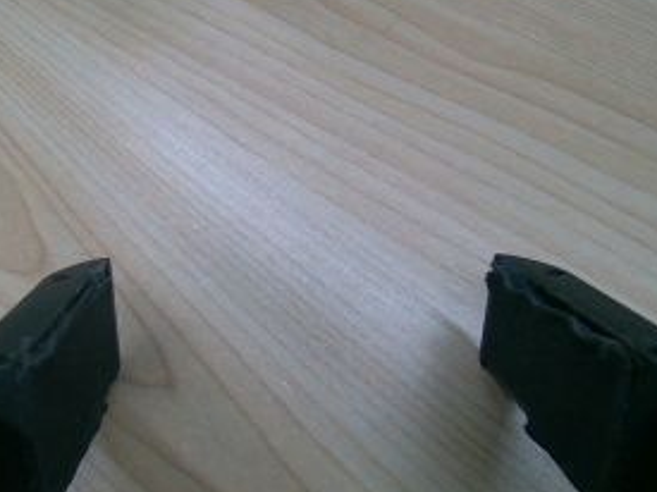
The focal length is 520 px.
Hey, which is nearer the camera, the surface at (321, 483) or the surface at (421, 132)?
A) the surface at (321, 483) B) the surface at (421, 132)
A)

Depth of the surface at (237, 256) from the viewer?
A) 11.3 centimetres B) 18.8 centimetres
A)

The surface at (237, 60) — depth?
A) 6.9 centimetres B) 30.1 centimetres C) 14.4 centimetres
C)

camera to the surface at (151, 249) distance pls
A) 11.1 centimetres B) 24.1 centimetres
A)

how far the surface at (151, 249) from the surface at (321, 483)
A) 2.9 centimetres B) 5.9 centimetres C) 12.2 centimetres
B)

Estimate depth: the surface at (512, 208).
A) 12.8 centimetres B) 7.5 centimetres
A)

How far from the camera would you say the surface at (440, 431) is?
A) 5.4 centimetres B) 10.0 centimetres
B)

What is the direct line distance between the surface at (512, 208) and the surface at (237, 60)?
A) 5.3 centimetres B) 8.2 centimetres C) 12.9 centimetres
B)

